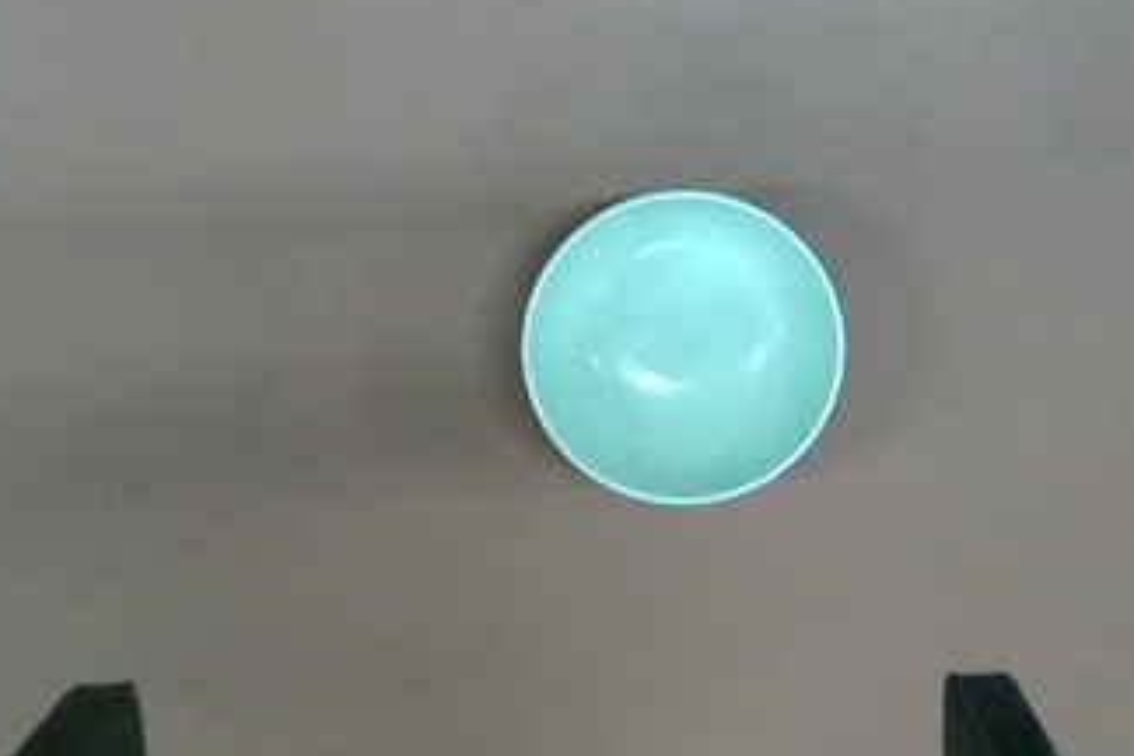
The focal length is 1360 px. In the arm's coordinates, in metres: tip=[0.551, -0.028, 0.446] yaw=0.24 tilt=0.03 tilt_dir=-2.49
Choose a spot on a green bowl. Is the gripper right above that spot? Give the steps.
Green bowl: at (684, 323)
Spot straight below the gripper: (631, 219)
Error right in the picture: about 0.023 m
Error up in the picture: about -0.048 m
Picture right, in the arm's axes = (cos(yaw), sin(yaw)) = (cos(0.24), sin(0.24)) = (0.971, 0.238)
Picture up, in the arm's axes = (-sin(yaw), cos(yaw)) = (-0.238, 0.971)
Move = error right * picture right + error up * picture up = 0.023 * (0.971, 0.238) + (-0.048) * (-0.238, 0.971) = (0.034, -0.041) m
New position = tip + move = (0.551, -0.028) + (0.034, -0.041) = (0.585, -0.069) m
Length of the move = sqrt(0.034^2 + (-0.041)^2) = 0.053 m
Lined up (within 0.02 m)? 0.053 >= 0.02, so no
